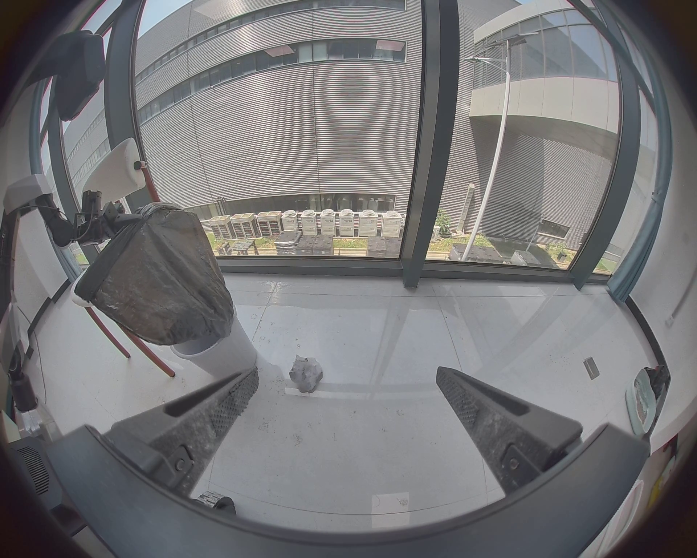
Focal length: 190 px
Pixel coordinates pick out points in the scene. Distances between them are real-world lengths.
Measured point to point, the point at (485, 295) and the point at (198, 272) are 1171 mm apart.
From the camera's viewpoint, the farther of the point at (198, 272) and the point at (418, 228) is the point at (418, 228).
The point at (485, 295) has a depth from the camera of 850 mm.
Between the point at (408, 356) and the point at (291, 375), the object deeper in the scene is the point at (408, 356).
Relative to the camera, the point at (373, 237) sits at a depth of 916 mm.
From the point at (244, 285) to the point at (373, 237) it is 709 mm.
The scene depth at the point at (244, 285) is 912 mm.
